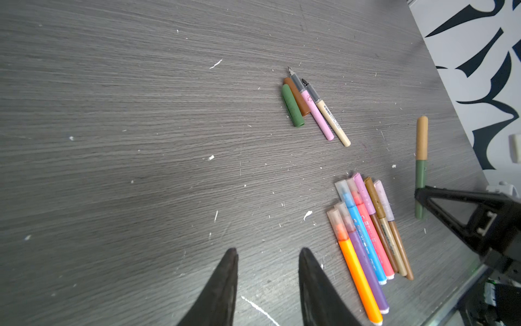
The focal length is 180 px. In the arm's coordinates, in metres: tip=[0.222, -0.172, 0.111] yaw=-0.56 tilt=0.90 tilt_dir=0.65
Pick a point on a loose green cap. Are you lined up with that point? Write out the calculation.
Loose green cap: at (292, 106)
Spot straight below the gripper: (223, 246)
Gap right in the picture ≈ 0.078 m
Gap up in the picture ≈ 0.162 m
Picture right, in the arm's axes = (cos(yaw), sin(yaw)) = (cos(-0.56), sin(-0.56)) = (0.847, -0.531)
Picture up, in the arm's axes = (-sin(yaw), cos(yaw)) = (0.531, 0.847)
Move = gap right * picture right + gap up * picture up = 0.078 * (0.847, -0.531) + 0.162 * (0.531, 0.847) = (0.152, 0.096) m
New position = tip + move = (0.222, -0.172) + (0.152, 0.096) = (0.374, -0.076) m
Length of the move = sqrt(0.152^2 + 0.096^2) = 0.180 m
Lined up (within 0.02 m)? 0.180 >= 0.02, so no
